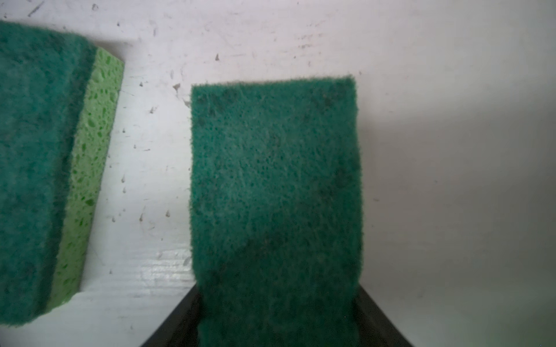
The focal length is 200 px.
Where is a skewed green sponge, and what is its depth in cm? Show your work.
Location: (60, 76)
Edges: (61, 33), (61, 303)
Apparent size = 303 − 33 = 270 px
Physical size ≈ 11.1 cm
Depth = focal length × physical size ÷ apparent size = 200 × 11.1 ÷ 270 = 8.2 cm
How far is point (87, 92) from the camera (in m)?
0.086
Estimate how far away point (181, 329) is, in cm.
6.4
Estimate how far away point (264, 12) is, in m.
0.102
